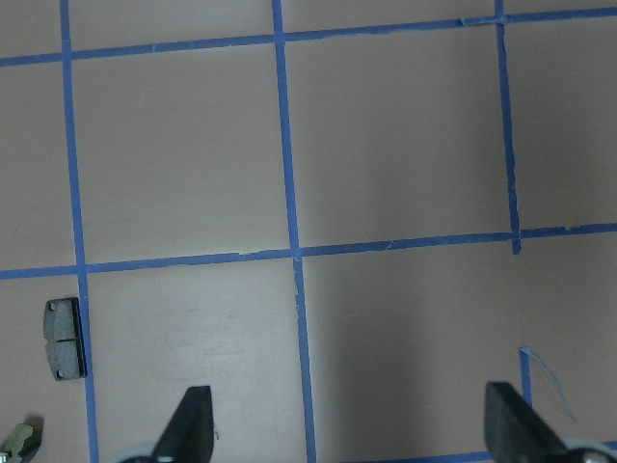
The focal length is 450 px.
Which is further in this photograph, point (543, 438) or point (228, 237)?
point (228, 237)

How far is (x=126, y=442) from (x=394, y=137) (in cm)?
44.8

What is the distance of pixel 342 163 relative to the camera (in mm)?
494

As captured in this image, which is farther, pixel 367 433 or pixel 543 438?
pixel 367 433

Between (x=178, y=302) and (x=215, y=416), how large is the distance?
0.432 feet

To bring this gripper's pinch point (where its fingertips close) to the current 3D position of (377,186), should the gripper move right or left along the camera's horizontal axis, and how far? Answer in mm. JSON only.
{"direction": "right", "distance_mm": 61}

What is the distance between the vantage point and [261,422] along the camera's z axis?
49.2cm

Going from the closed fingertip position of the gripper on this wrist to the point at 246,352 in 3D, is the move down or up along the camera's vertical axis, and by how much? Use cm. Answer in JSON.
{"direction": "down", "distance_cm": 7.4}

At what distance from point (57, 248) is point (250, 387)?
0.866ft

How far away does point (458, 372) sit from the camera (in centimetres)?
48.8

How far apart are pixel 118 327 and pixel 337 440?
0.893 feet

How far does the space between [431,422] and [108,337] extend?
1.205 ft

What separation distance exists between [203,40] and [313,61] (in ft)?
0.408

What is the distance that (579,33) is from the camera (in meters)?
0.491

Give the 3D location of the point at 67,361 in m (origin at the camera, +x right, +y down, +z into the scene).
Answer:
(-0.265, 0.139, 0.487)

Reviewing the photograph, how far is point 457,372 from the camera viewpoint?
488mm

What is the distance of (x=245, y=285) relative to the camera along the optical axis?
494 millimetres

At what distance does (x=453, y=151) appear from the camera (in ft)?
1.614

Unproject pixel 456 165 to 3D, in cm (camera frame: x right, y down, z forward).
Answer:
(16.0, -7.5, 49.2)

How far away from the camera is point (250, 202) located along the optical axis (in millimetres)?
495

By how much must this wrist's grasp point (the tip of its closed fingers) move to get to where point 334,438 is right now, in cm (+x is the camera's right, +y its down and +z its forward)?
(1.3, 16.7, 33.0)

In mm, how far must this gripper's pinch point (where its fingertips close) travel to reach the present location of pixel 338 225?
340

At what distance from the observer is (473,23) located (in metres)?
0.492

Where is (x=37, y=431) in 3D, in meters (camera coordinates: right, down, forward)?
(-0.304, 0.220, 0.493)
